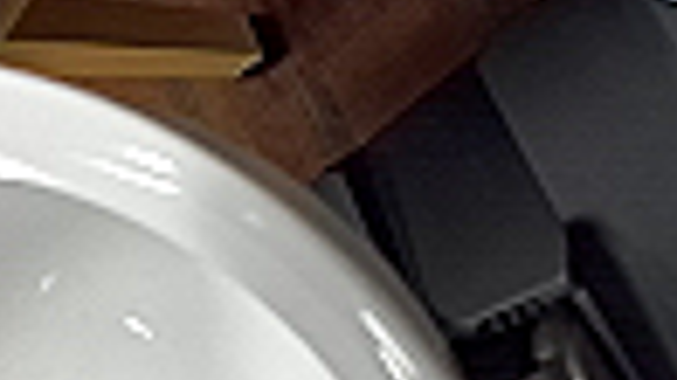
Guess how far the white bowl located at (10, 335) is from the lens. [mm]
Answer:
157 mm
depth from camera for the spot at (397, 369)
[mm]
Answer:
98 mm
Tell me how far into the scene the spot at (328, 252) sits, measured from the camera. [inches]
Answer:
4.0 in
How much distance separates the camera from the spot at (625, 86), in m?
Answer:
0.488 m
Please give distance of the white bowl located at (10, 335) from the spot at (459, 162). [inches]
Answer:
20.3 in
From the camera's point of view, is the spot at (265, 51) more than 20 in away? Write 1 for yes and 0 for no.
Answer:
1
